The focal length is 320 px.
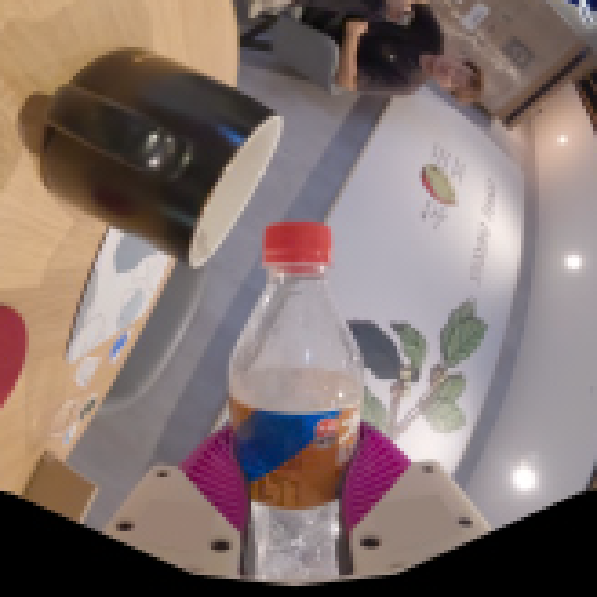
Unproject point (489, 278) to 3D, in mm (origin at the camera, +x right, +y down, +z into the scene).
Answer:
(1089, -113, 1581)

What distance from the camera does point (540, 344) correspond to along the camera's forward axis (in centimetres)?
148.3

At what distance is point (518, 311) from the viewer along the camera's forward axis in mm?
1629

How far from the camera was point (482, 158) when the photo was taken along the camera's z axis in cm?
175.7

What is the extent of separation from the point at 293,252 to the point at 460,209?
1811 millimetres

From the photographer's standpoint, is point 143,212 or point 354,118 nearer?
point 143,212

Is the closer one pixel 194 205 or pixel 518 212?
pixel 194 205

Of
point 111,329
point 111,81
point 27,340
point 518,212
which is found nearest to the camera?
point 111,81

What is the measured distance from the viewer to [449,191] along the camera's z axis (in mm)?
1599

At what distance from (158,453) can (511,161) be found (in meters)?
2.885

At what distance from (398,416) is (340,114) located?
5.093 feet

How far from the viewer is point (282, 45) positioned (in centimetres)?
127.9

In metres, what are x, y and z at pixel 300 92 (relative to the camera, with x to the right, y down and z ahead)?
(0.013, -1.119, 1.475)

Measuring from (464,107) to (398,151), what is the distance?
0.982 metres

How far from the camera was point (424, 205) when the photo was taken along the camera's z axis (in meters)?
1.525

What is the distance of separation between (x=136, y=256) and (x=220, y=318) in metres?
0.898

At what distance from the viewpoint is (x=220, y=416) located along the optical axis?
116.1cm

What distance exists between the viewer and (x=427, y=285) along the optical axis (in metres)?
1.453

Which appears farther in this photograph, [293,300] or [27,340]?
[27,340]

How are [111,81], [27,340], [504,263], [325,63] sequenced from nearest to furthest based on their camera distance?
[111,81]
[27,340]
[325,63]
[504,263]

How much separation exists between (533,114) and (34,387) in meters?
4.004

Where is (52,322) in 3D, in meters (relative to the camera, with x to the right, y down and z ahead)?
(-0.214, 0.021, 0.215)

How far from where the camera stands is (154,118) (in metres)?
0.108
